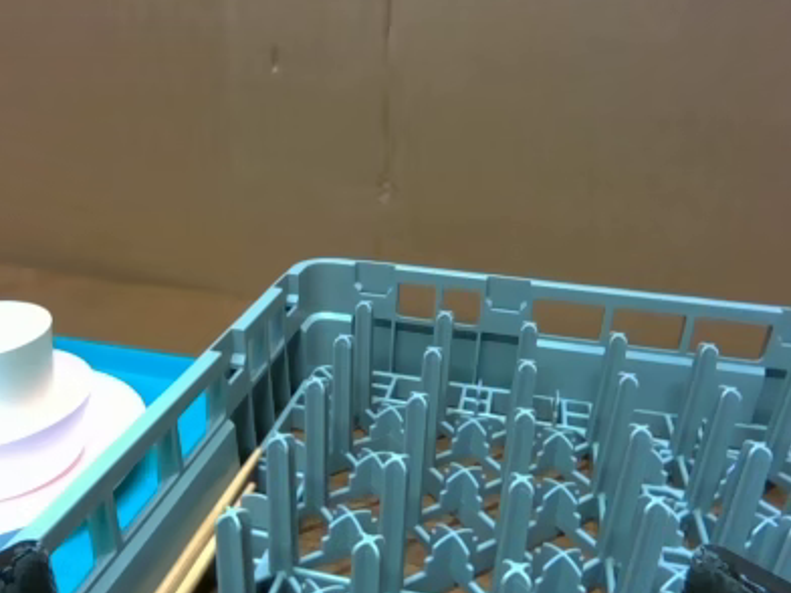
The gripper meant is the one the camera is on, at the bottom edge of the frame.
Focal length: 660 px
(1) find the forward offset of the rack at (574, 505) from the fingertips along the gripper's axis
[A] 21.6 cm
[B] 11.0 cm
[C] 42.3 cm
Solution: [A] 21.6 cm
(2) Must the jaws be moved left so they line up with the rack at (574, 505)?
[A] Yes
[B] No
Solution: [B] No
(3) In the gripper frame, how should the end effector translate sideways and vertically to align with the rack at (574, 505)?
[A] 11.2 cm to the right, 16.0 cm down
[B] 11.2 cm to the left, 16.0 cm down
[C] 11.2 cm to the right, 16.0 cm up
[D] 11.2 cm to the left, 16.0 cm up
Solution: [A] 11.2 cm to the right, 16.0 cm down
